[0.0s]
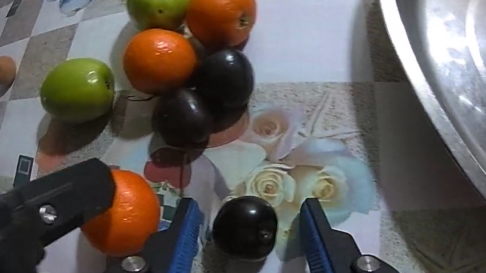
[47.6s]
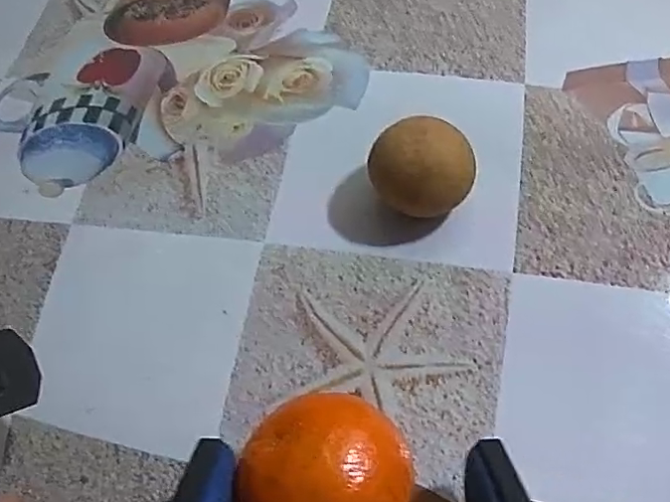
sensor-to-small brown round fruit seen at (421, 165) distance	0.143 metres.
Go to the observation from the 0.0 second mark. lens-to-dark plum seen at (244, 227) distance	0.115 metres.
